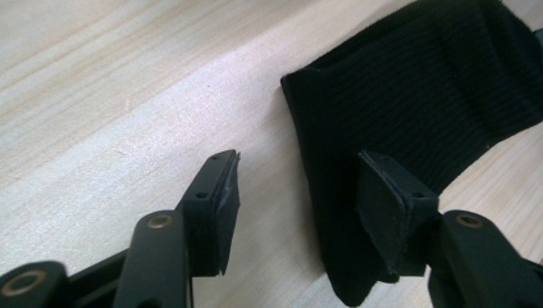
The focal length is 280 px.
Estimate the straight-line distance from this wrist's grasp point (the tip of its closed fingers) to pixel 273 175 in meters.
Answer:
0.015

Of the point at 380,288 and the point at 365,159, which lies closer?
the point at 365,159

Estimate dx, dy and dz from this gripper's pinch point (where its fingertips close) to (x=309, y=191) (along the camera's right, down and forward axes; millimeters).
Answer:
(7, 10, 13)

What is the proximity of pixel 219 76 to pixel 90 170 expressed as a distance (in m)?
0.065

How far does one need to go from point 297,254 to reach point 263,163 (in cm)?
4.3

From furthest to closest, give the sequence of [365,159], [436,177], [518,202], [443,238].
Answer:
[518,202] → [436,177] → [365,159] → [443,238]

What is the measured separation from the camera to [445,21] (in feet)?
0.464

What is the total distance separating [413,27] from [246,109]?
0.303 ft

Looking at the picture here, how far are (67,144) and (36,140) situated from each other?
10 mm

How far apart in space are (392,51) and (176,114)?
0.100 meters

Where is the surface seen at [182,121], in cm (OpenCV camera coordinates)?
(-3.8, -1.4, 11.8)

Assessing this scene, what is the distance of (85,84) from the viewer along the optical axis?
0.110 m

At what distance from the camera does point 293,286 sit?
120 millimetres

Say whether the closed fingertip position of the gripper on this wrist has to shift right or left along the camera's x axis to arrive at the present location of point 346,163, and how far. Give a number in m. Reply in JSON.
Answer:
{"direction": "right", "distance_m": 0.020}

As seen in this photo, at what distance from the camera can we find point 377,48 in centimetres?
12.4

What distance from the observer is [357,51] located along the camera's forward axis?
123 millimetres

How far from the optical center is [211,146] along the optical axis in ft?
0.393

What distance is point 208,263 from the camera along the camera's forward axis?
72mm

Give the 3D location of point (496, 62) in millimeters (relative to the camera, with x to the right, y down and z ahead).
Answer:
(113, -46, 138)

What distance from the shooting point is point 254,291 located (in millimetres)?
116

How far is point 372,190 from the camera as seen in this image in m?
0.088

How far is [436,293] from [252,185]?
76mm

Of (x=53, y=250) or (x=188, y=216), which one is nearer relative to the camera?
(x=188, y=216)

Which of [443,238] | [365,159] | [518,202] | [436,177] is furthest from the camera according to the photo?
[518,202]

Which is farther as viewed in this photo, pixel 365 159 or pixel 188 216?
pixel 365 159

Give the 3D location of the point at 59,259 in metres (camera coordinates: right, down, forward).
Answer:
(-0.077, 0.038, 0.100)

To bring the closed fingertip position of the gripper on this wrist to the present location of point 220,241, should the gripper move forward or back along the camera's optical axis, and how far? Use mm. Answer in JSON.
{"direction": "back", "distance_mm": 40}
